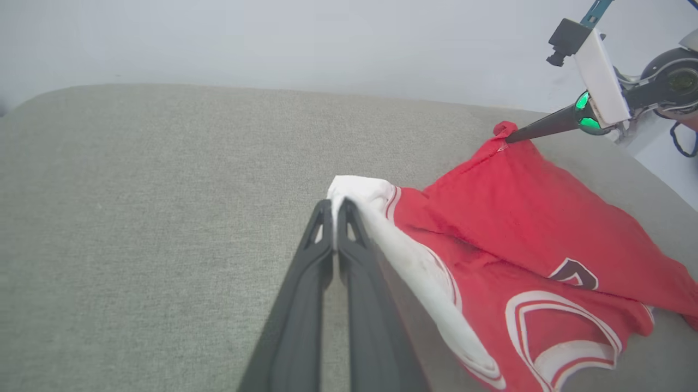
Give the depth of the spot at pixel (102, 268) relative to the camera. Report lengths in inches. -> 7.9 in
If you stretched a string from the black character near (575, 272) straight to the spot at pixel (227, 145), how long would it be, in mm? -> 403 mm
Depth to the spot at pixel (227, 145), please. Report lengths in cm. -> 31.2 cm
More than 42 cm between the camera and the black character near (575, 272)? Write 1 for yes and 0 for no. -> 0
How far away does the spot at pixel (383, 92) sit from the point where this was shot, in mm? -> 668 mm
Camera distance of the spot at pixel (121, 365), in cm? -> 16.6 cm
